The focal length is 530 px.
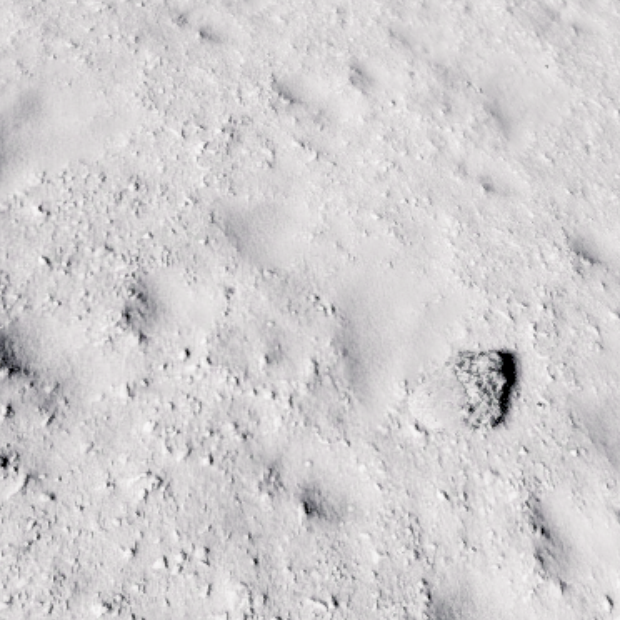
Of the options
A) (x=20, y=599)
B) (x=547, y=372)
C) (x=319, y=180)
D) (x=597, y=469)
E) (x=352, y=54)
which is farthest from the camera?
(x=352, y=54)

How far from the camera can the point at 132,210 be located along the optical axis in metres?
5.64

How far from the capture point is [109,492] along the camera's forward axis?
4.54 metres

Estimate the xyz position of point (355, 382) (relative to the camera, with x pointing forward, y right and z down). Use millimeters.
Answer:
(5144, 456, 654)

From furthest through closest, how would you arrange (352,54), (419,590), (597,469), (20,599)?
(352,54) > (597,469) > (419,590) > (20,599)

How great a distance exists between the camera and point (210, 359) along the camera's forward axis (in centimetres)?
509

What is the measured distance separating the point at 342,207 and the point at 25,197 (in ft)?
10.4

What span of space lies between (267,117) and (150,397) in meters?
3.51

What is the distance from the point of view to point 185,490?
4.61 meters

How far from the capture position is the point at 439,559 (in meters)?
4.60

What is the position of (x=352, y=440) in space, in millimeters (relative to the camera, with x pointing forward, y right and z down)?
(4923, 406, 1128)

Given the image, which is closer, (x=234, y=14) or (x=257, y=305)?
(x=257, y=305)

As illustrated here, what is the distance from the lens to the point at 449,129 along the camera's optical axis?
668cm

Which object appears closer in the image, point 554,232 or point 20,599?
point 20,599

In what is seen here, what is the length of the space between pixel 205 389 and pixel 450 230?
124 inches

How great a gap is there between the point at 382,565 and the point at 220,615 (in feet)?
4.07

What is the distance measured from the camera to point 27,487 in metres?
4.49

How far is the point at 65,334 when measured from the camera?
5.05 metres

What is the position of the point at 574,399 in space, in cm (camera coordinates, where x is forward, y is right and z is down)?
(528, 270, 90)

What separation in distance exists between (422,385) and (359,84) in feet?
13.6

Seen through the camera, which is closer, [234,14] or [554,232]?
[554,232]

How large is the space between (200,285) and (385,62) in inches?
166

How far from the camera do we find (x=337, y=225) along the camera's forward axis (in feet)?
19.2
